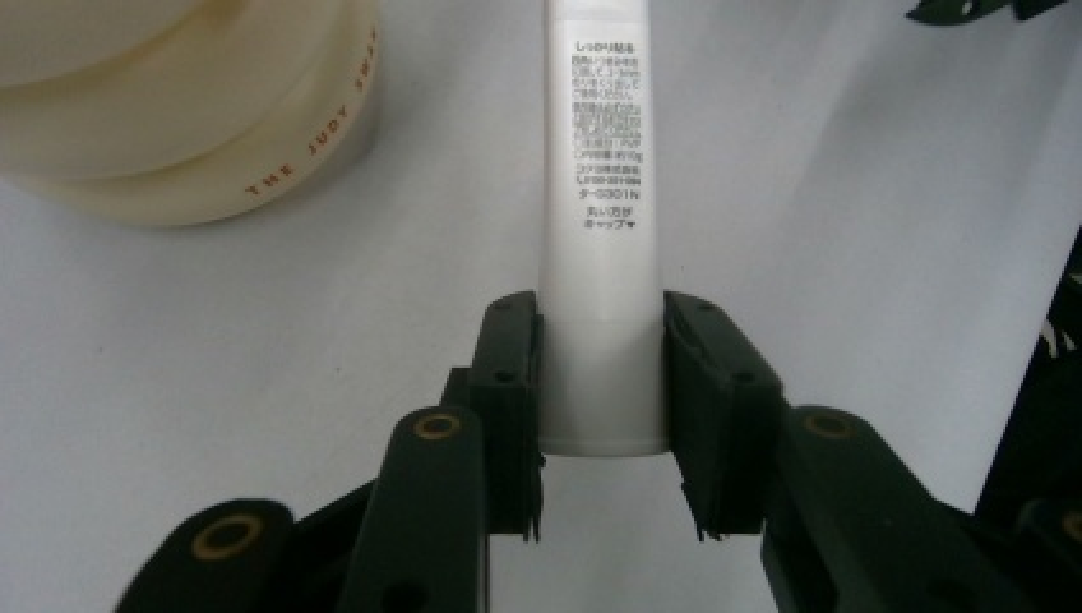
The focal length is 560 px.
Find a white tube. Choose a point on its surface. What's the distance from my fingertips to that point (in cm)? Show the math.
Where the fingertips would meet: at (588, 343), depth ≈ 11.4 cm
White tube: at (603, 389), depth ≈ 8.4 cm
Ahead = object depth − fingertip depth = 8.4 − 11.4 = -3.0 cm
Right of the fingertips ≈ 0.0 cm
Down from the fingertips ≈ 0.5 cm
Distance = √(ahead² + right² + down²) = √((-3.0)² + 0.0² + 0.5²) = 3.0 cm
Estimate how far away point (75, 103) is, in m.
0.088
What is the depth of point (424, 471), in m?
0.061
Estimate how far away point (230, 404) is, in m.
0.145
